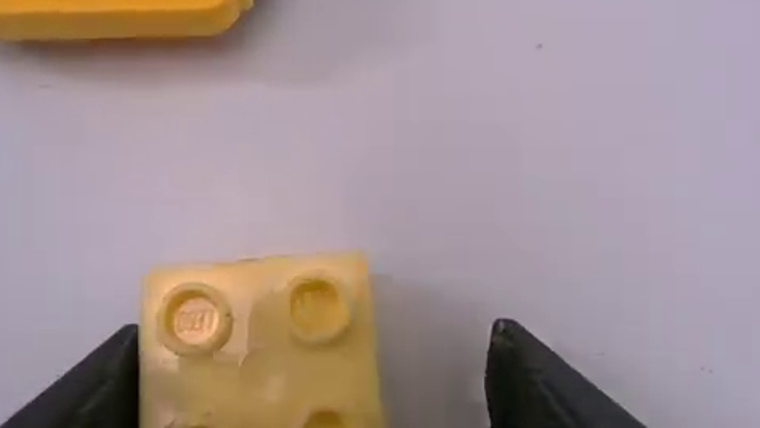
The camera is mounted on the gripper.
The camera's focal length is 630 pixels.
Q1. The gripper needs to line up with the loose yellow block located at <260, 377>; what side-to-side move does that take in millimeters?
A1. Left 8 millimeters

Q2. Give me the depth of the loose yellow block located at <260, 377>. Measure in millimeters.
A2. 82 millimeters

